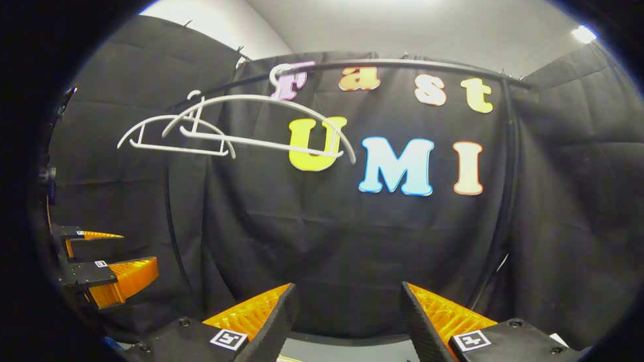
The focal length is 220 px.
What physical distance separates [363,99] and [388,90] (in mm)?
143

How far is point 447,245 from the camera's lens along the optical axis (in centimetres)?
79.2

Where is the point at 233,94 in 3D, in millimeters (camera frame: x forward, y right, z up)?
(1171, -579, 627)

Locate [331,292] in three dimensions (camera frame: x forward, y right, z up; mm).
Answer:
(882, 30, -602)

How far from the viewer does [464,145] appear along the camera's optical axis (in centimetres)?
83.0

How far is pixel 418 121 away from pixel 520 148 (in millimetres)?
544

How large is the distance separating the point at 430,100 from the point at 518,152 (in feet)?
1.764

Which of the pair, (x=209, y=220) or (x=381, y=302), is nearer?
(x=381, y=302)

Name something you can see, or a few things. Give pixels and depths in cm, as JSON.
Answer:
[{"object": "booth cloth", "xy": [336, 240], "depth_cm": 90.9}]

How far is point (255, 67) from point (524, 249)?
6.220 ft

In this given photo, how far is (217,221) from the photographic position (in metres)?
1.056

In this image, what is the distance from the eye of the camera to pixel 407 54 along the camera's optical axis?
38.46 inches

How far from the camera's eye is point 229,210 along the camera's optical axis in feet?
3.476

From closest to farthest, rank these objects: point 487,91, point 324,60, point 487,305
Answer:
1. point 487,305
2. point 487,91
3. point 324,60

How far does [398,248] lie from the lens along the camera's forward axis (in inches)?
33.15

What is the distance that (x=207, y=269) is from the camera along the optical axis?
103.7 centimetres

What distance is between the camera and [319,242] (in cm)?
92.6

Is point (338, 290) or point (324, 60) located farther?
point (324, 60)
